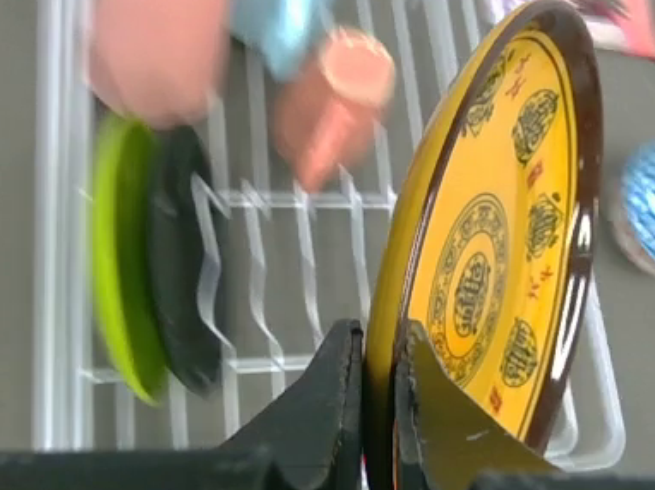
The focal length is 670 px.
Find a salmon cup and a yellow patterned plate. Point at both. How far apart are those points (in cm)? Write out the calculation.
Salmon cup: pixel (328, 107), depth ≈ 40.1 cm
Yellow patterned plate: pixel (492, 240), depth ≈ 19.5 cm
Offset across the image ≈ 10.4 cm
Depth offset = 40.1 - 19.5 = 20.6 cm
Total distance = √(offset across the image² + depth offset²) = √(10.4² + 20.6²) = 23.1 cm
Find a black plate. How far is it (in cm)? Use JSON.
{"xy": [182, 266], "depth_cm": 32.9}
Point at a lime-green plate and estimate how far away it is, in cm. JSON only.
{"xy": [122, 257], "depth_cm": 29.0}
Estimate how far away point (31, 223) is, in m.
0.41
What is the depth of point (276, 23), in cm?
43.1
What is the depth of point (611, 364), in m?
0.55
